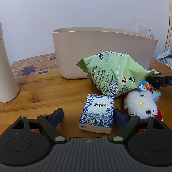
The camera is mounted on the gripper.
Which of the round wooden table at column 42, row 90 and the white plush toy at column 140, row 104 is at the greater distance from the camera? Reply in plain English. In this photo, of the round wooden table at column 42, row 90 and the white plush toy at column 140, row 104, the more distant one is the round wooden table.
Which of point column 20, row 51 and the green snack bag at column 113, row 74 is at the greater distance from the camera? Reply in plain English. In this photo, of point column 20, row 51 and the green snack bag at column 113, row 74, the more distant one is point column 20, row 51.
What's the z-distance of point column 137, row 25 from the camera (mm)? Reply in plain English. Point column 137, row 25 has a depth from the camera of 455mm.
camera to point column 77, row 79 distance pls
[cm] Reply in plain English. The distance from the camera to point column 77, row 79 is 24.8cm.
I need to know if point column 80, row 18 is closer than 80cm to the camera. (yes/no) Yes.
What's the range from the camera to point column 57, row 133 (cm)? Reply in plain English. From the lens, point column 57, row 133 is about 6.8cm away.
